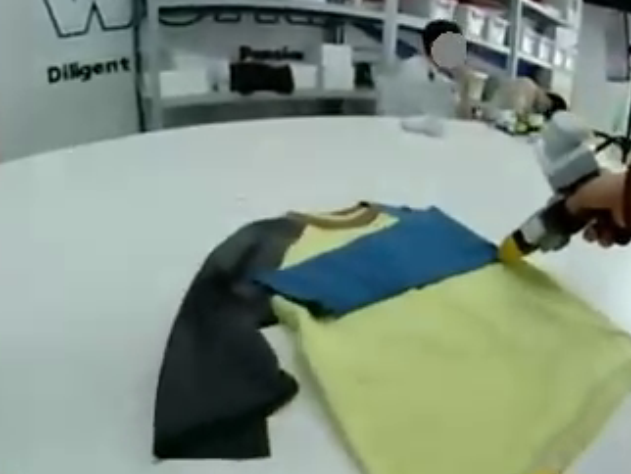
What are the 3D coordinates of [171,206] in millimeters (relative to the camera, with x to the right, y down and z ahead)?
(-204, -47, 571)

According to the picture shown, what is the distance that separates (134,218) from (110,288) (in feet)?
0.572

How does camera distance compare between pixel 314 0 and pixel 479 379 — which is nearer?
pixel 479 379

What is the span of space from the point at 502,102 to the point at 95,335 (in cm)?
309.4

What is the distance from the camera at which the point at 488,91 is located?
10.331 ft

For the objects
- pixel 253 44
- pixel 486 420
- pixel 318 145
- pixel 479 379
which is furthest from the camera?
pixel 253 44

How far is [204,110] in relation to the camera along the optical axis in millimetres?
2447

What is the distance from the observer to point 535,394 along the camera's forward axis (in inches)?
11.09

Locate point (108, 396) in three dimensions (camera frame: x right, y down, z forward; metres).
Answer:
(-0.147, 0.112, 0.255)

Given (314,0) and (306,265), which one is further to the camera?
(314,0)

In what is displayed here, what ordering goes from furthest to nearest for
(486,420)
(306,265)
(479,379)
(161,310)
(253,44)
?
(253,44), (306,265), (161,310), (479,379), (486,420)

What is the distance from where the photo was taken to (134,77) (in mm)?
2332

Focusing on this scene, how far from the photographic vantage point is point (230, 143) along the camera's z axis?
0.911 m

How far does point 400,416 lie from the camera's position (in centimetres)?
26.0

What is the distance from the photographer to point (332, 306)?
0.367 m

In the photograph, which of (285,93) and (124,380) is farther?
(285,93)

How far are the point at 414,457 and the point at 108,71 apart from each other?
2.681m

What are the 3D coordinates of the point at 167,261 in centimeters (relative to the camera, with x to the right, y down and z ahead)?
(-15.9, 2.4, 43.0)

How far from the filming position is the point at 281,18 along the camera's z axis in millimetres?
2706

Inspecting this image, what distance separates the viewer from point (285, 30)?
9.058ft

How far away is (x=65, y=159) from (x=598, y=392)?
3.333 ft

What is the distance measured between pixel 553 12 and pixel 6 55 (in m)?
4.834

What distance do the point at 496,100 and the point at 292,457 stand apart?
10.370 ft
